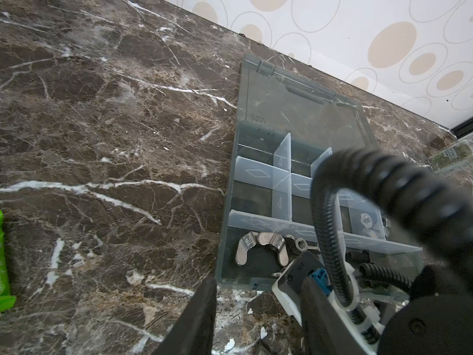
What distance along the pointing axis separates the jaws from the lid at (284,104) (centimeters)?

36.2cm.

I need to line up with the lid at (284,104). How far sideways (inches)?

2.3in right.

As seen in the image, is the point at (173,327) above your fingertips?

No.

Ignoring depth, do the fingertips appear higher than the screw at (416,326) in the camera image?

Yes.

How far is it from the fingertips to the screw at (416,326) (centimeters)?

7.1cm.

